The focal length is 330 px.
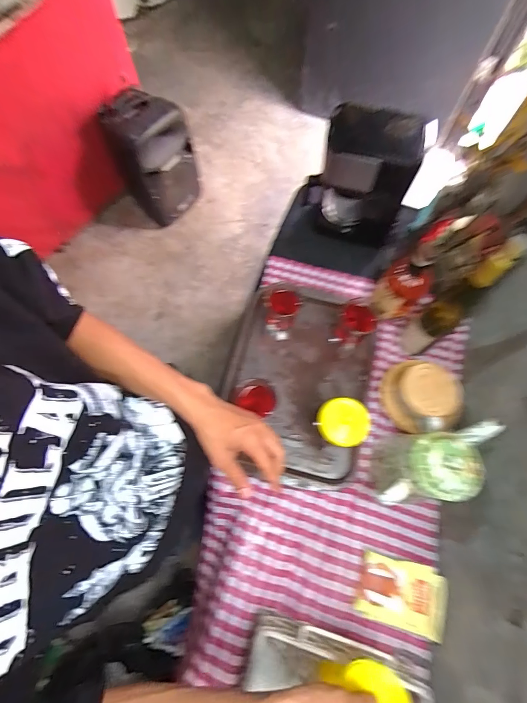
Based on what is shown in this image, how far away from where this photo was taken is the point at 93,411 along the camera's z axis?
295 mm

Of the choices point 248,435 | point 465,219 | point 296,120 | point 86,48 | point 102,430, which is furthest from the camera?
point 296,120

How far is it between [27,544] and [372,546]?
54.9 cm

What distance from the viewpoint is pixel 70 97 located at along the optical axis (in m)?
1.11

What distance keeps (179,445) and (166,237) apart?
4.435 ft

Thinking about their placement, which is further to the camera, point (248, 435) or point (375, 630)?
point (375, 630)

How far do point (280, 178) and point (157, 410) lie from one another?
1.49 m

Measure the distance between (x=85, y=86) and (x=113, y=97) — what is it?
0.09 metres

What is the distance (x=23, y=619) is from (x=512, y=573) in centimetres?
53.2

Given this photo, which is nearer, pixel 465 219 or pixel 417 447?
pixel 417 447

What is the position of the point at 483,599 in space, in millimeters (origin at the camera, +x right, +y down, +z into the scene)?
(310, 347, 464)

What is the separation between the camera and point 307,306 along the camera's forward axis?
2.538 ft

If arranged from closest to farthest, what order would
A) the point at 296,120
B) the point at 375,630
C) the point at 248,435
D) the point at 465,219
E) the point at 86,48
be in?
the point at 248,435, the point at 375,630, the point at 465,219, the point at 86,48, the point at 296,120

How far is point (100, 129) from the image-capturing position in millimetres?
1204

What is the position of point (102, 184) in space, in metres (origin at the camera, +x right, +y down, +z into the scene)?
(-0.649, -0.675, 1.352)

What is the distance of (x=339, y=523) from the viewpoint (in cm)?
61.1

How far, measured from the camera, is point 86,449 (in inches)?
11.61

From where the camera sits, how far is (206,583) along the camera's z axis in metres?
0.65

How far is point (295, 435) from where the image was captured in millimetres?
692

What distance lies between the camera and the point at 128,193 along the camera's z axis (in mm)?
1389

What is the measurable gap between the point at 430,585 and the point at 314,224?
773 millimetres

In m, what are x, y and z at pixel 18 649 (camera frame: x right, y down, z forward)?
(-0.163, 0.198, 0.228)

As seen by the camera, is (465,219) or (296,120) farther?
(296,120)
